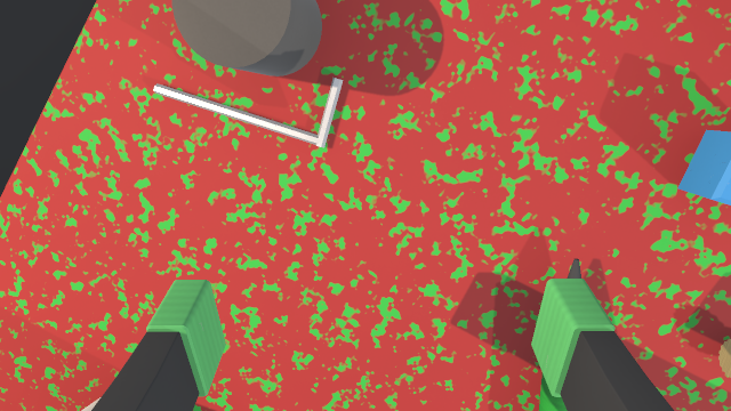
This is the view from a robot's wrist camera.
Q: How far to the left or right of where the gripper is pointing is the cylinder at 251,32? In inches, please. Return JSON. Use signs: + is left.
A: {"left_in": 1.5}
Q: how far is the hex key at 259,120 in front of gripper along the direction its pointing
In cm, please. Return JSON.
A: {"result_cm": 7.7}
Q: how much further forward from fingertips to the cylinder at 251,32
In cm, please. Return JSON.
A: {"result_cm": 5.0}
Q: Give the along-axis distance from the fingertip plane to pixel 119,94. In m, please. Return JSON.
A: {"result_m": 0.090}
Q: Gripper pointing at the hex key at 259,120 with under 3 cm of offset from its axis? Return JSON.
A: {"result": false}
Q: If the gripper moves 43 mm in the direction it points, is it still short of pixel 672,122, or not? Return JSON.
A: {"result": true}
